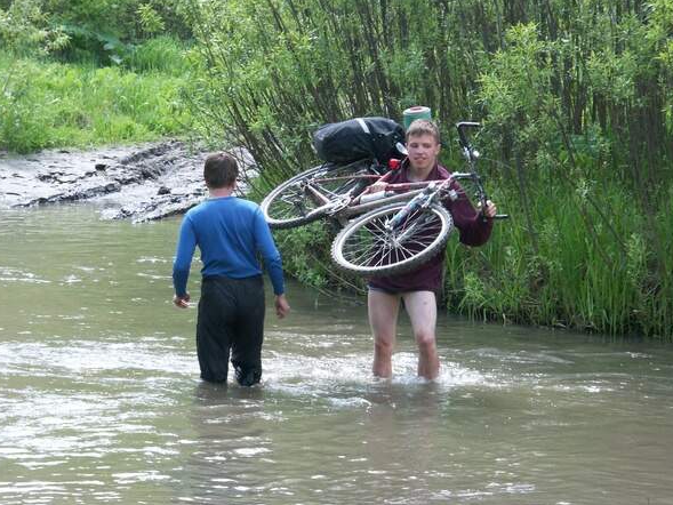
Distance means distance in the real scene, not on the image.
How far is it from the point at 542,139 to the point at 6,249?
904cm

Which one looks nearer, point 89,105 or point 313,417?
point 313,417

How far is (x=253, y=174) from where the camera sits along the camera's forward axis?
84.2ft

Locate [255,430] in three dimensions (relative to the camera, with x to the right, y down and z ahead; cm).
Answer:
(-44, 96, 1115)

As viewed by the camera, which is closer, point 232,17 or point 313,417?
point 313,417

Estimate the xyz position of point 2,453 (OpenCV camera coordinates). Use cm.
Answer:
(-164, 98, 1014)

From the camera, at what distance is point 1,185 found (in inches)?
1251

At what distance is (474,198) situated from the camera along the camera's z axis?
17225 mm

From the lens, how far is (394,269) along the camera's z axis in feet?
40.0

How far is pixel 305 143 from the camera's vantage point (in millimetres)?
19646

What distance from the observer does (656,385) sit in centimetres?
1352

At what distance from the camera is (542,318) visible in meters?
16.7

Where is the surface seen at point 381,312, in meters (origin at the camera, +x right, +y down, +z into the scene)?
(0.27, 0.37, 12.62)

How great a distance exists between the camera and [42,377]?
42.8 feet

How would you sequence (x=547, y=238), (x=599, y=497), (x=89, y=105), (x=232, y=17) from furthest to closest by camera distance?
(x=89, y=105), (x=232, y=17), (x=547, y=238), (x=599, y=497)

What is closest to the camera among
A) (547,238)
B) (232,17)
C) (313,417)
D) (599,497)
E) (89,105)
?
(599,497)

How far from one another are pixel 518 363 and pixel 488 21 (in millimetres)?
4265

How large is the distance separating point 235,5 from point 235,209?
787 centimetres

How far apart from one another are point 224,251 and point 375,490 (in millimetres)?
2992

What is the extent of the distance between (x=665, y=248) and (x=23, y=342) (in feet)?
15.8

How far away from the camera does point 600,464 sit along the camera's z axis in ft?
33.6

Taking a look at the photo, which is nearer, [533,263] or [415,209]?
[415,209]

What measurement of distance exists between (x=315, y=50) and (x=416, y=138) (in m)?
6.76
